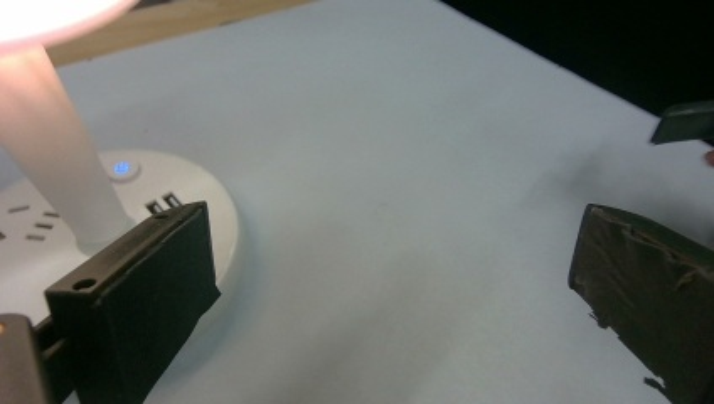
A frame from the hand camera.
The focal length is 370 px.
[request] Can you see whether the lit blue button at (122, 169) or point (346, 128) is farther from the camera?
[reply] Point (346, 128).
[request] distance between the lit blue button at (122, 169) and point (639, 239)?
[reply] 21.3 centimeters.
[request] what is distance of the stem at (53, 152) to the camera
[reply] 11.5 centimeters.
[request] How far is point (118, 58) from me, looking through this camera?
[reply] 29.2 centimeters.
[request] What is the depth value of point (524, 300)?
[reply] 22.1 centimeters.
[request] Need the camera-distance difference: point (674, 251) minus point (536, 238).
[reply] -19.1 centimeters.
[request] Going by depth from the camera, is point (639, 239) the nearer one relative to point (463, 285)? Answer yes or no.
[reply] Yes.
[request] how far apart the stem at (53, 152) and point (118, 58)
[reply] 22.5 centimeters.
